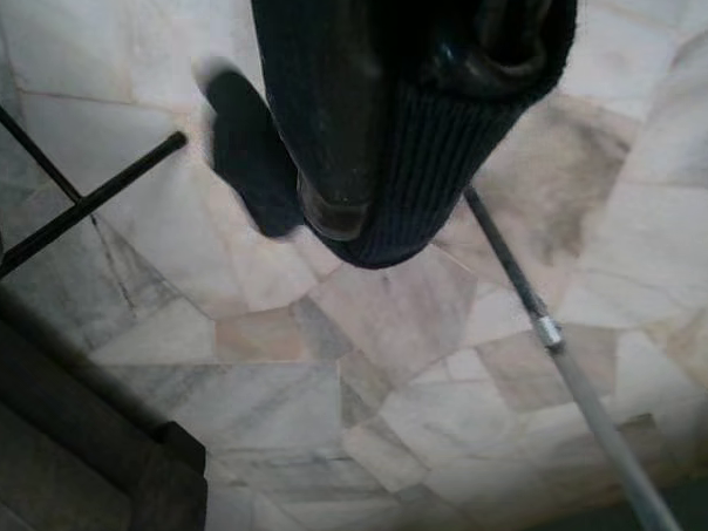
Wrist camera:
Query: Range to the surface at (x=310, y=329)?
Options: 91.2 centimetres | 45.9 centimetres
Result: 91.2 centimetres
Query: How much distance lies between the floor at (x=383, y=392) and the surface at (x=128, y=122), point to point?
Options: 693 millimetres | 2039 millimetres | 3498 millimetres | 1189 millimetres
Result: 693 millimetres
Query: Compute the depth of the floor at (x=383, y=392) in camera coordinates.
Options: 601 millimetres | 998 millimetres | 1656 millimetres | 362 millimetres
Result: 998 millimetres
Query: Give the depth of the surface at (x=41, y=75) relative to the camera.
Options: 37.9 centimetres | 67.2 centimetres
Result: 67.2 centimetres
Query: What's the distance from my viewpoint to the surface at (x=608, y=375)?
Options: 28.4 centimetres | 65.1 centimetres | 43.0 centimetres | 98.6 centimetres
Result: 98.6 centimetres
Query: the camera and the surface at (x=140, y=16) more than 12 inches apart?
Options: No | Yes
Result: Yes
